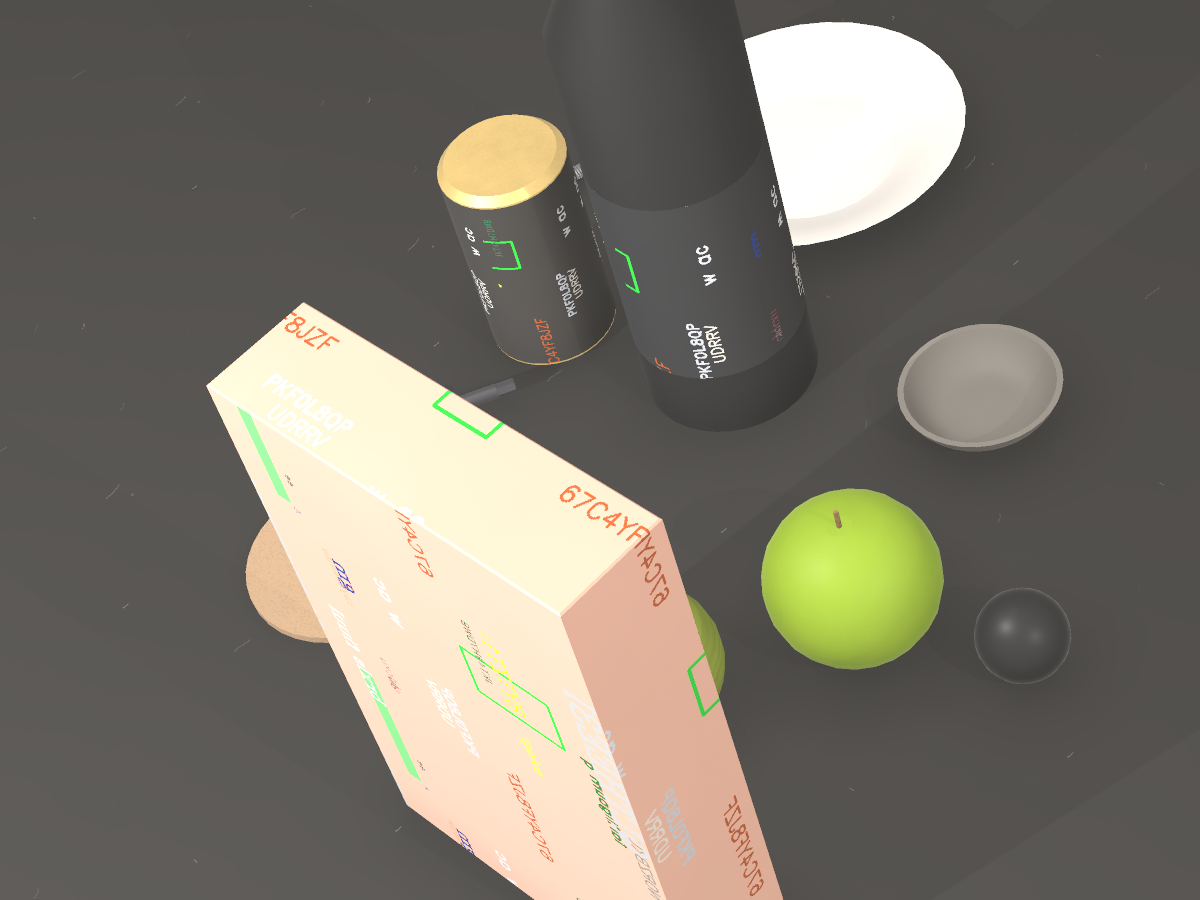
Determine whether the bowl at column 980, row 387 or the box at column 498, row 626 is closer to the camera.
box
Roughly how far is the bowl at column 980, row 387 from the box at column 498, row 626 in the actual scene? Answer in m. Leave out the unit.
0.43
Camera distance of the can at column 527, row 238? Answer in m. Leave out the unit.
1.39
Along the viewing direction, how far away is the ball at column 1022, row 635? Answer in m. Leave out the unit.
1.24
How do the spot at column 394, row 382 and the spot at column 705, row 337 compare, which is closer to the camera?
spot at column 394, row 382
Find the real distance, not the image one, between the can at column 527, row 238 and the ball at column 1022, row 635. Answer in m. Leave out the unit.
0.33
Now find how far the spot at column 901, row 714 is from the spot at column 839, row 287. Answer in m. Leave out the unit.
0.27
